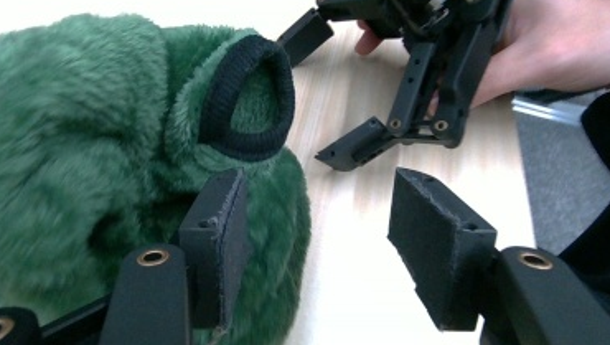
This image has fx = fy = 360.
1. Which one is farther, camera-wise: the dark ribbed cuff at [248, 99] or the surface at [144, 258]?
dark ribbed cuff at [248, 99]
2. Can you see whether the surface at [104, 38] or the surface at [319, 236] is farther from the camera?
surface at [319, 236]
3. Estimate the camera's range to the surface at [20, 293]. Use cm. No need to be exact. Digits only.
10
4. Give me the direct distance from the dark ribbed cuff at [248, 99] to the surface at [319, 236]. Use cm. No need to be exact. Digits only.
9
5. What is the true 3D distance from the surface at [20, 293] to the surface at [210, 312]? Use cm. No need to be exact. Digits only.
6
6. Give me the depth of the surface at [45, 294]. Use cm. No need to be exact. Digits only.
10
7. How much is the distance from the surface at [144, 258] to the surface at [45, 294]? Use cm. No need to be exact. Digits only.
6
8. Nearer to camera: the surface at [492, 27], or the surface at [210, 312]?
surface at [210, 312]
